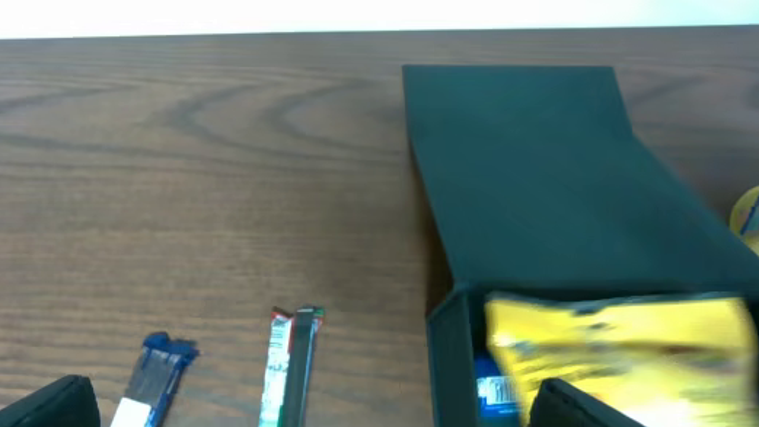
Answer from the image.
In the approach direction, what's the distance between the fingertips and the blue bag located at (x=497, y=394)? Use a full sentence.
Along the gripper's pointing direction, the blue bag located at (x=497, y=394) lies ahead of the fingertips by 5.9 inches.
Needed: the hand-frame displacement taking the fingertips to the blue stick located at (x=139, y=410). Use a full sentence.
For the jaws to reach the blue stick located at (x=139, y=410), they need to travel 4.4 inches to the left, 6.6 inches down and 6.2 inches forward.
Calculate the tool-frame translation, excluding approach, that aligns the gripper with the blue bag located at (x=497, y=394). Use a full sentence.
The in-plane displacement from the gripper axis to the blue bag located at (x=497, y=394) amounts to 4.6 inches to the right and 5.7 inches down.
